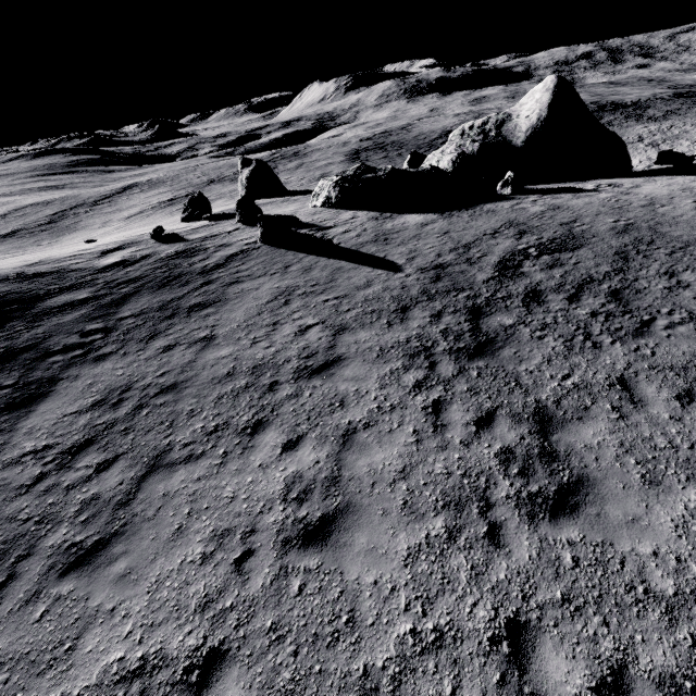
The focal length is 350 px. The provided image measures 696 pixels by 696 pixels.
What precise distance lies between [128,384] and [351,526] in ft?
24.4

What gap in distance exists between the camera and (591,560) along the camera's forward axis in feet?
16.8

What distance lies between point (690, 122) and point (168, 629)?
257 ft

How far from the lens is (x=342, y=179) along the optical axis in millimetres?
22031

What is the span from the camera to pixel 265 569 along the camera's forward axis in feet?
18.4

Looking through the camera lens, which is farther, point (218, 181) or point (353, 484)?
point (218, 181)

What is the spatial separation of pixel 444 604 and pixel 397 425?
128 inches

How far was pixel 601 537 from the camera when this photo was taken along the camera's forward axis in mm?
5352

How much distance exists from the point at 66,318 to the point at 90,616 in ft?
36.0

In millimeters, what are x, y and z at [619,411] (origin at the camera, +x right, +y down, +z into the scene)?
(5552, 1302, 7121)

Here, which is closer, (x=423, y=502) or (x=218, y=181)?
(x=423, y=502)

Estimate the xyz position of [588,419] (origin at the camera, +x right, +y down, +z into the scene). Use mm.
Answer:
(4894, 1447, 7070)

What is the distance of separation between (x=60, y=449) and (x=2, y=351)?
582cm

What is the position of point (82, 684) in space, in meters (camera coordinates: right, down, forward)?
(-3.63, 4.59, 4.75)

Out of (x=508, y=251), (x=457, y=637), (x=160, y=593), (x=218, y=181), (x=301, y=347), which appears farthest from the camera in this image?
(x=218, y=181)

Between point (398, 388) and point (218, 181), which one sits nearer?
point (398, 388)

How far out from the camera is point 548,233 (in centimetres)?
1433

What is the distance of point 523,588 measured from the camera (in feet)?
16.3

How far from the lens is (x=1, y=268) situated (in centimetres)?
1788

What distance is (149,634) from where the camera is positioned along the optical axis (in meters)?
5.11

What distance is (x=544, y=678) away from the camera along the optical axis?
13.9 feet

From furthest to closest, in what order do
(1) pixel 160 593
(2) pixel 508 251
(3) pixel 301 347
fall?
(2) pixel 508 251
(3) pixel 301 347
(1) pixel 160 593

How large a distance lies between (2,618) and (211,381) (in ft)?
17.9
